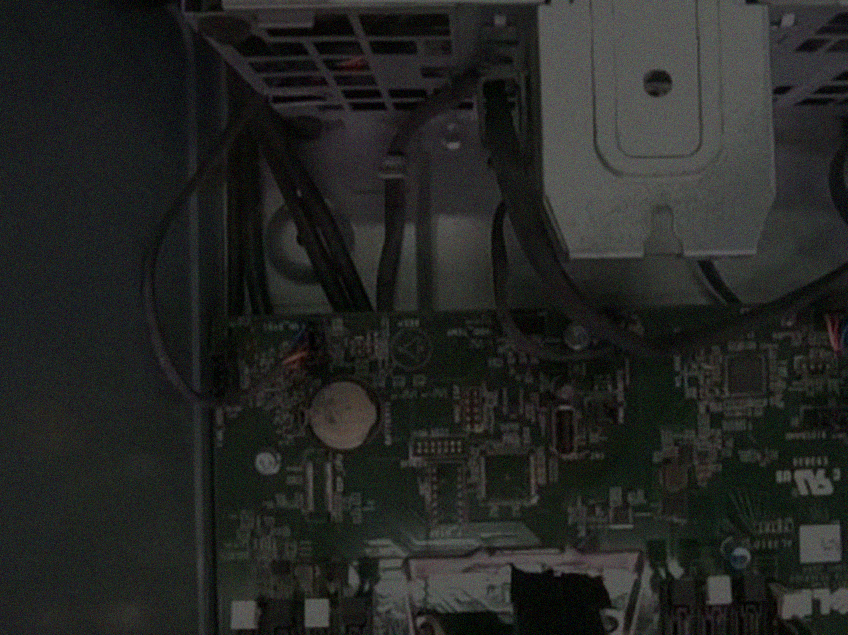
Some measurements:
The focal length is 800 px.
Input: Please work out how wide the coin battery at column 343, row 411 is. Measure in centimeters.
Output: 2.2 centimetres
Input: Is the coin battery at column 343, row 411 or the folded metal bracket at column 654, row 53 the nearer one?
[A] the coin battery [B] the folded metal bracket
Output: [B]
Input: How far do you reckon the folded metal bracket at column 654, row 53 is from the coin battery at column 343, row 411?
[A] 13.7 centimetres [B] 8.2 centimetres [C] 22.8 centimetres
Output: [A]
